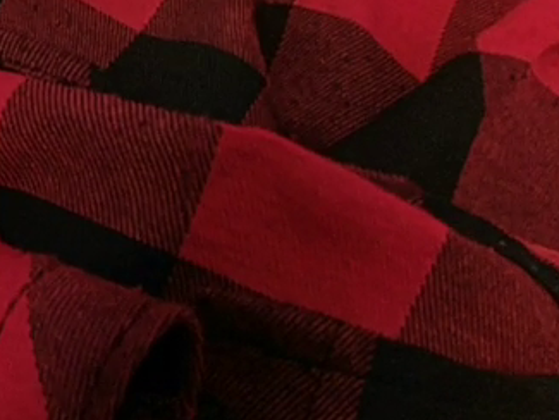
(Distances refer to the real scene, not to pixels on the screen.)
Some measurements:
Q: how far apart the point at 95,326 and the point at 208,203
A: 3.0 cm
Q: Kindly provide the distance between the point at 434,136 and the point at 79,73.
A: 7.1 cm
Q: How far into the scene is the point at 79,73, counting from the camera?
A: 10.8 cm
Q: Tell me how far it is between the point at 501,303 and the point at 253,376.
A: 4.2 cm
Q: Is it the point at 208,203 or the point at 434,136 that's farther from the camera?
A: the point at 434,136
